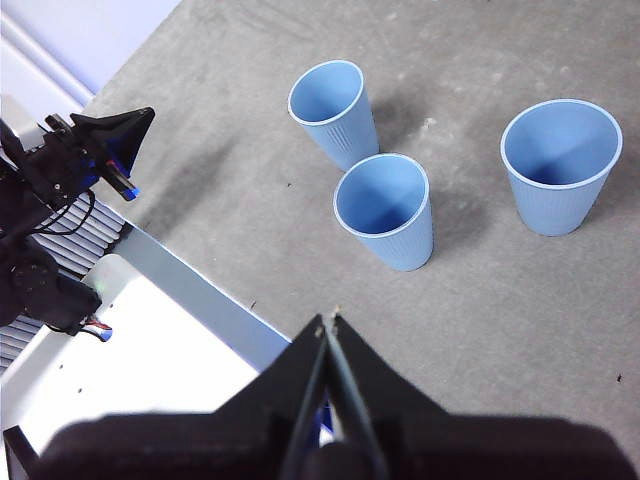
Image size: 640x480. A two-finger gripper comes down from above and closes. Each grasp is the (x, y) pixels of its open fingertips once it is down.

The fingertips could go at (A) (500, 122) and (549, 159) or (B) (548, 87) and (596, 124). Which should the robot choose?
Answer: A

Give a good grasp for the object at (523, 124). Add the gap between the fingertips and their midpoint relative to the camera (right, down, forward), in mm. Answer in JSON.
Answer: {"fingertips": [[499, 152], [607, 196]], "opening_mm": 90, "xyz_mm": [179, -53, 366]}

